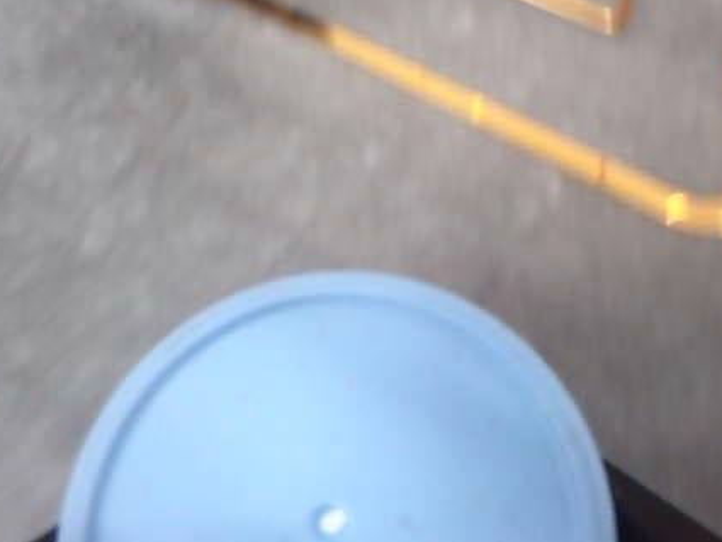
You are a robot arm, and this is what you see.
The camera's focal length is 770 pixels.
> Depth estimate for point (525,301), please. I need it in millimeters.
197 mm.
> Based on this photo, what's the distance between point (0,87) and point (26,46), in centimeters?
1.7 cm.
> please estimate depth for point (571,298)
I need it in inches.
7.7 in.
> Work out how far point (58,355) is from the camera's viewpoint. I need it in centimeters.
22.1 cm.
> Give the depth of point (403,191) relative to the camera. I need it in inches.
8.6 in.
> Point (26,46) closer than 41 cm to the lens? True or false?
True.
